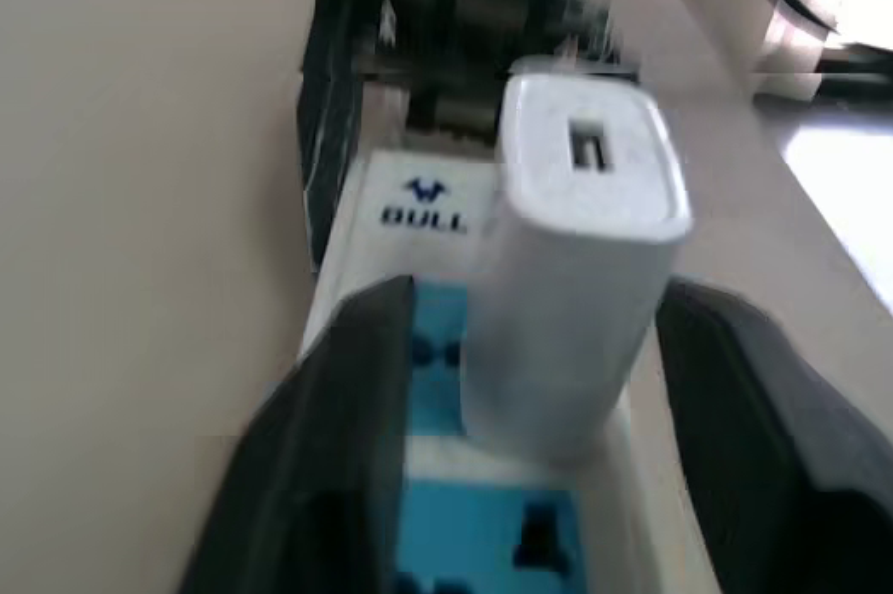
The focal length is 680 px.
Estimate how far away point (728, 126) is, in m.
0.239
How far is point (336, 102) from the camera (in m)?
0.157
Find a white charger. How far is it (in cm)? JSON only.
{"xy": [590, 220], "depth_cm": 7.9}
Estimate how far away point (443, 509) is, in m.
0.093
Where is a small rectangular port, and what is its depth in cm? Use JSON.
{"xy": [587, 135], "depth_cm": 9.3}
